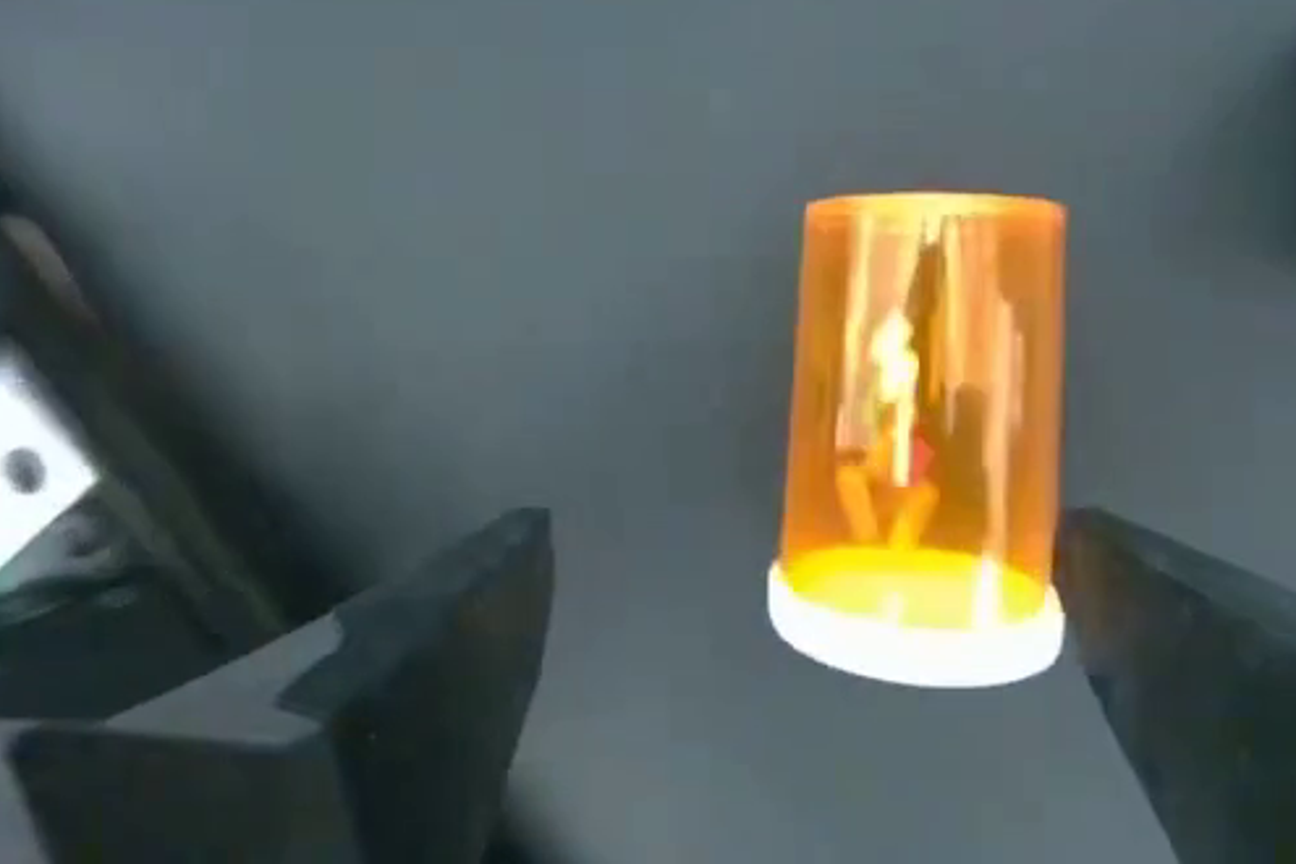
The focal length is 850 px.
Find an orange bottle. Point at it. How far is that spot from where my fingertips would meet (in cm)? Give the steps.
Where the fingertips would meet: at (794, 549), depth ≈ 11.0 cm
Orange bottle: at (925, 433), depth ≈ 10.8 cm
Forward = object depth - fingertip depth = 10.8 - 11.0 = -0.2 cm
Right of the fingertips ≈ 1.6 cm
Down from the fingertips ≈ -1.5 cm
Total distance = sqrt(forward^2 + right^2 + down^2) = sqrt((-0.2)^2 + 1.6^2 + (-1.5)^2) = 2.2 cm
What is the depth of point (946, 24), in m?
0.138
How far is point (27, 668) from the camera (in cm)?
12.6
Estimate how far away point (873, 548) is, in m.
0.110
